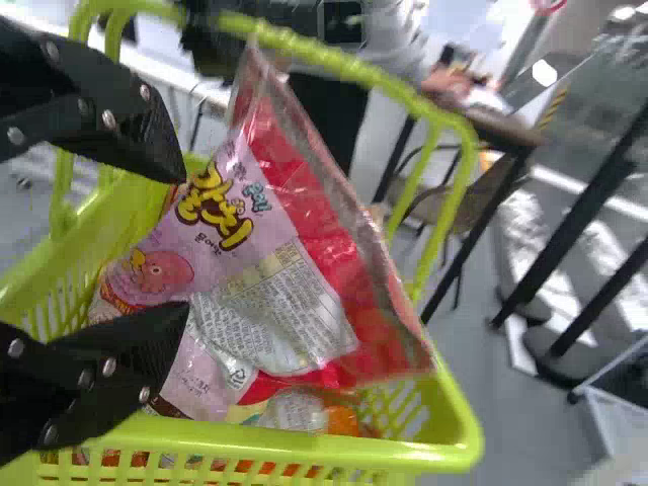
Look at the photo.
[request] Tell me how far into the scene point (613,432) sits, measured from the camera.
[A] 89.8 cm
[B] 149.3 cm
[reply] B
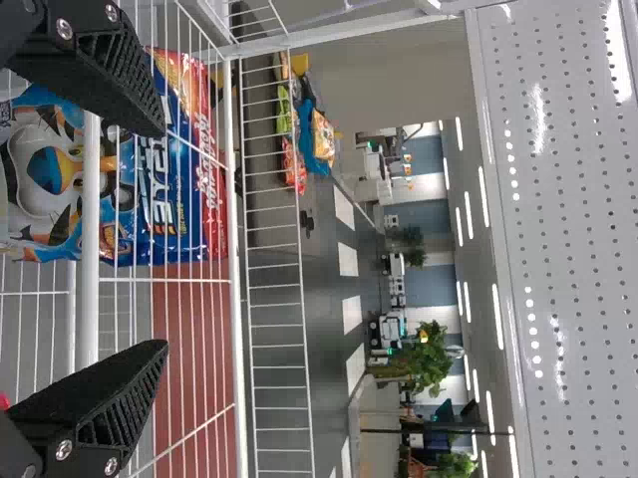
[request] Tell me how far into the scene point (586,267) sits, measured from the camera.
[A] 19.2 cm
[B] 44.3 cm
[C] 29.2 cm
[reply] B
